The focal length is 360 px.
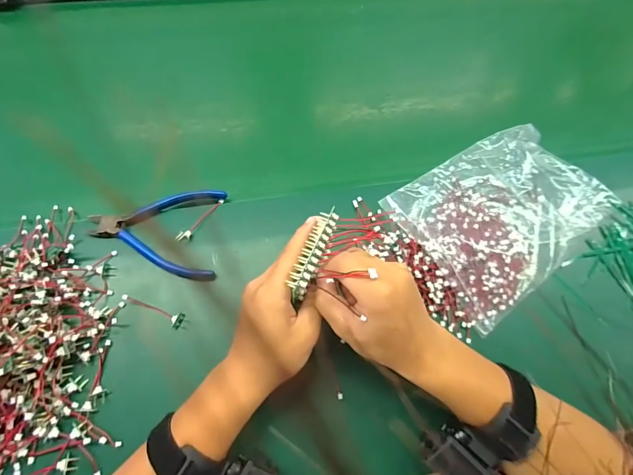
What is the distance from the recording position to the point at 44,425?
0.304 meters

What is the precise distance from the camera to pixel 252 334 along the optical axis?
27.6 cm

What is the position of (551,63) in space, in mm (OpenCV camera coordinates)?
(686, -507, 1044)

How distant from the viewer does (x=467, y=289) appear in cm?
37.3

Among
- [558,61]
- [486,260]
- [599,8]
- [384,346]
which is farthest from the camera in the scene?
[558,61]

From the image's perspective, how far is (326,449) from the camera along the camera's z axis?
31.8 centimetres

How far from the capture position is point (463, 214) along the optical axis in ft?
1.321

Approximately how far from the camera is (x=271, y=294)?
0.276m

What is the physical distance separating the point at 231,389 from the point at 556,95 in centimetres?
126.4

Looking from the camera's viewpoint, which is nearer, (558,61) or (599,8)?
(599,8)

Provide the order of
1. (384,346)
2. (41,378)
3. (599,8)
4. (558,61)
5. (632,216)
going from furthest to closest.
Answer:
(558,61) > (599,8) > (632,216) > (41,378) > (384,346)

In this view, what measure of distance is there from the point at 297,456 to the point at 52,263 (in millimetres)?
301

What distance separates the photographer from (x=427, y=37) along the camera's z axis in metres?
0.646

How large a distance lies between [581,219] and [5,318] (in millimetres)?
592

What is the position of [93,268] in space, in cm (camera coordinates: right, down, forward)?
(-22.7, 3.1, 36.4)

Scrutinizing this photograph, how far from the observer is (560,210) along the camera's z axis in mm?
424

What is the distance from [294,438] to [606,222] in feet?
1.393

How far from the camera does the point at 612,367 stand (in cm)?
38.2

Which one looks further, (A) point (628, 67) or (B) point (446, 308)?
(A) point (628, 67)

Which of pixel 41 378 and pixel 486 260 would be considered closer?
pixel 41 378

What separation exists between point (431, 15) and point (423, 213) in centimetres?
43.3

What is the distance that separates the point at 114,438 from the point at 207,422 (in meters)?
0.112

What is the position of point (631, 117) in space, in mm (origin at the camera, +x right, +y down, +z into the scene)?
(899, -341, 1023)
